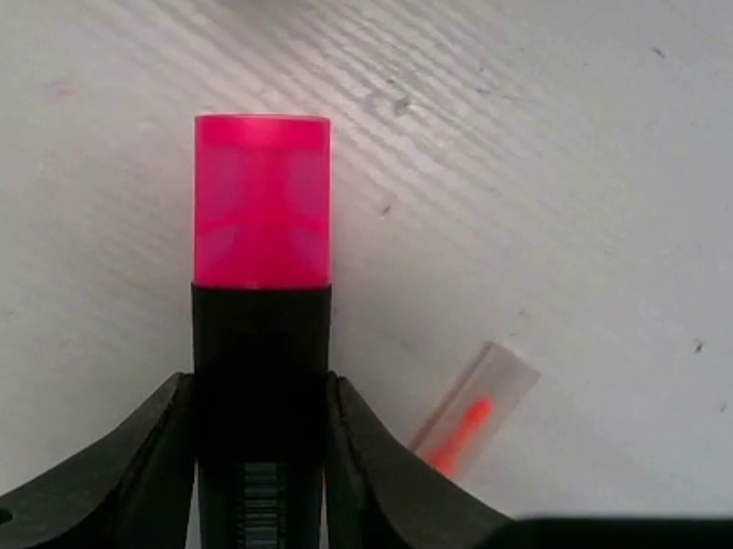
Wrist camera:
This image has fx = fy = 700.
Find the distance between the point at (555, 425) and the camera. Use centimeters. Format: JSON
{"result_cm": 17.3}

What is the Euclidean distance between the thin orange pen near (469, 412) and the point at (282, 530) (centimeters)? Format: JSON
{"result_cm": 5.5}

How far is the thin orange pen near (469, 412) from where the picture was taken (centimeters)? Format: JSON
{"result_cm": 16.7}

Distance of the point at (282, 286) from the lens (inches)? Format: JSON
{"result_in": 5.2}

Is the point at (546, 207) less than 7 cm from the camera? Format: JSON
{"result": false}

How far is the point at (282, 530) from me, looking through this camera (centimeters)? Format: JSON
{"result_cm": 13.6}

